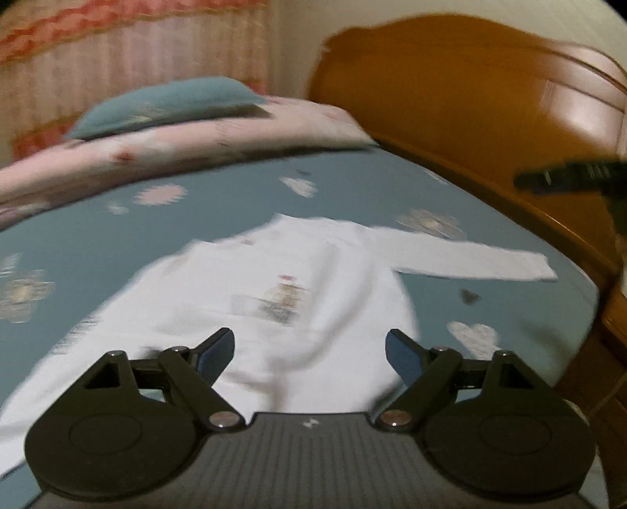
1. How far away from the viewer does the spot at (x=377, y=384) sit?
31.5 centimetres
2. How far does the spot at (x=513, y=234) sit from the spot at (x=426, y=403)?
76.9 centimetres
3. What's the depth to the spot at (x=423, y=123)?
95.6 centimetres
